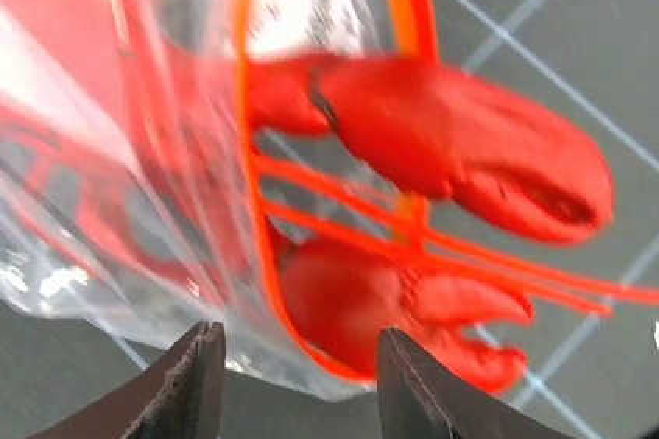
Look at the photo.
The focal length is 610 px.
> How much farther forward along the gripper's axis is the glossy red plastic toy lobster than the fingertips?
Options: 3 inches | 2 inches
2 inches
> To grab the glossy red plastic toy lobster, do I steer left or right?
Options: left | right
right
